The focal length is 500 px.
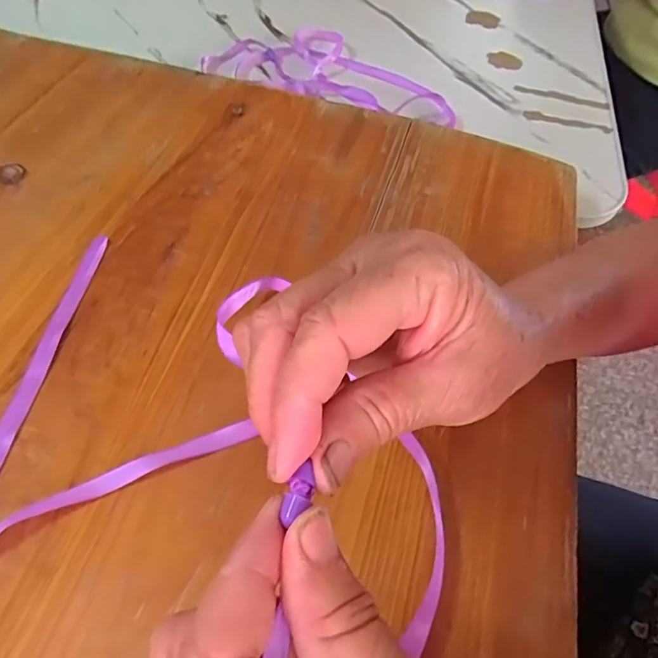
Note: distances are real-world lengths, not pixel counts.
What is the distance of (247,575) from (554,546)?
0.18 metres

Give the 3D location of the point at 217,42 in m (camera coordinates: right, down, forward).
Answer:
(-0.125, -0.320, 0.563)

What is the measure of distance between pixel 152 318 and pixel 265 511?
0.19 m

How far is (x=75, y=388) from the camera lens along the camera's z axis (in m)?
0.27

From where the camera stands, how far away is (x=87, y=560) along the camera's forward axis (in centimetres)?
22.0

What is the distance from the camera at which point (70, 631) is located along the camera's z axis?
0.672ft

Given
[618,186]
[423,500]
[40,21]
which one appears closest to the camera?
[423,500]

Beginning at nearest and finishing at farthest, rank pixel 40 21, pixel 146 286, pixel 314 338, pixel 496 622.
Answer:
1. pixel 314 338
2. pixel 496 622
3. pixel 146 286
4. pixel 40 21

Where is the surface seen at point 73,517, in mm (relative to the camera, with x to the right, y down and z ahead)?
(-116, 86, 229)

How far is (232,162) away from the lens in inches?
14.84

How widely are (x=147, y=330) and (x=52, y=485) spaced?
93mm

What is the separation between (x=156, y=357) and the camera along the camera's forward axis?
10.99 inches

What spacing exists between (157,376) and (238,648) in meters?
0.18

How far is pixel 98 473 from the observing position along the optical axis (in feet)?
0.79

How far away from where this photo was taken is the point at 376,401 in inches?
6.16

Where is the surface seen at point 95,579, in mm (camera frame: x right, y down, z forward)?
(-100, 107, 216)

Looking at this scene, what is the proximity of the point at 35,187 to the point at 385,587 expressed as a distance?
338mm

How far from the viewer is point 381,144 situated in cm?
40.0

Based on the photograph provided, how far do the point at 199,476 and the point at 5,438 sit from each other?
0.10 metres

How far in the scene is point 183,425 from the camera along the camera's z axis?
0.25m

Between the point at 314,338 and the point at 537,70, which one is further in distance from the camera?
the point at 537,70

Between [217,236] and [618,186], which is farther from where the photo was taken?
[618,186]
